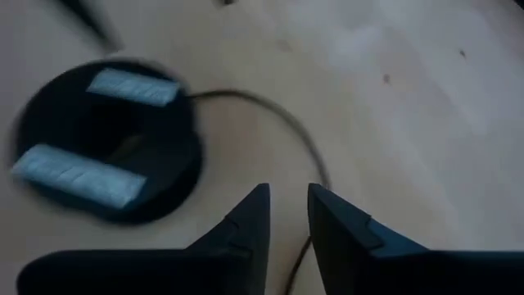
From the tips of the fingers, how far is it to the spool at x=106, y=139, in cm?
approx. 7.7 cm
